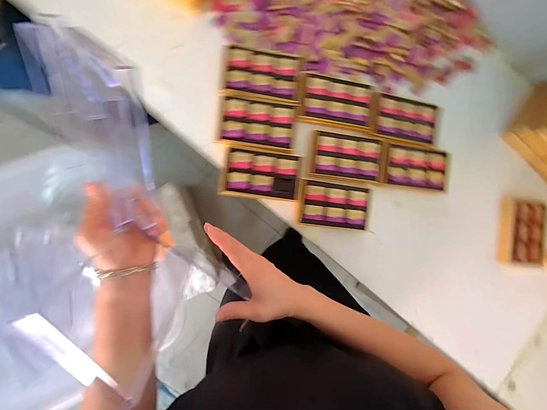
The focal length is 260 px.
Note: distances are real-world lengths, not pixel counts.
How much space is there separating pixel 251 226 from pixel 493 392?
108.4cm

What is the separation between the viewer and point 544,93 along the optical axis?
630mm

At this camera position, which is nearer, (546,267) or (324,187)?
(324,187)

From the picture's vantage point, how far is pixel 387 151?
0.597m

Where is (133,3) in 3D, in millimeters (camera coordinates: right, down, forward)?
(-283, -409, 519)

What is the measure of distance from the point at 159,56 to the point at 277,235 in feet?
3.255

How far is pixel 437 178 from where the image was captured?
2.018 feet

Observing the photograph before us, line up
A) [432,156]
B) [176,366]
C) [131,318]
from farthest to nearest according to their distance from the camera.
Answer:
[176,366] → [432,156] → [131,318]

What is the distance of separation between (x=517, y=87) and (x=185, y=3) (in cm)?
86.2

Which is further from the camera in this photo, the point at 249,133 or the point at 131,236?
the point at 249,133

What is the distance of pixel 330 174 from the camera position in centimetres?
57.9

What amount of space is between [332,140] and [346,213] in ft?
0.548

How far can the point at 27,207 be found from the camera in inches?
31.67

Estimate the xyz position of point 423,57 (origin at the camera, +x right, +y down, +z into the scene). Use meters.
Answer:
(0.384, -0.379, 0.657)

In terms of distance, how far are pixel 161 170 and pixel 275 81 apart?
0.886 m

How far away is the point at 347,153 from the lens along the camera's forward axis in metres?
0.578

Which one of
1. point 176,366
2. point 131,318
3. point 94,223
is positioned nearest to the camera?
point 94,223

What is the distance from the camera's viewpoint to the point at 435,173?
2.026 ft

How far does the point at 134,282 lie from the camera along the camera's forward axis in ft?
0.988

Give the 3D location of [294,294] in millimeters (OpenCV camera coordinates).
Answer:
(27, 118, 339)

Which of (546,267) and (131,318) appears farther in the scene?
(546,267)

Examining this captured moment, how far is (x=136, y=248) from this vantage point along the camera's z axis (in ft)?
0.982

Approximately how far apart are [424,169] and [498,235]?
0.293m
